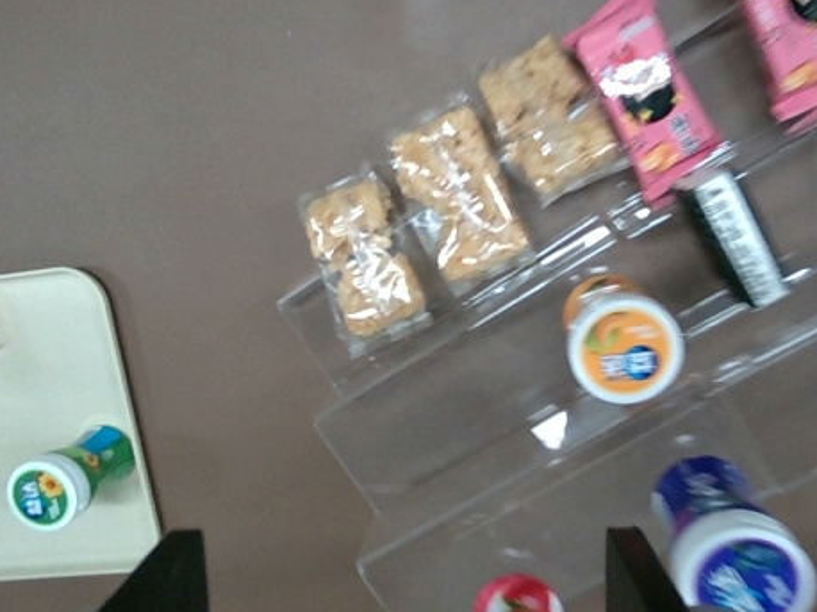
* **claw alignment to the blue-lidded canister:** Right: 0.132 m, then down: 0.078 m
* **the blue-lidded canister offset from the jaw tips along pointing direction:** 0.134 m
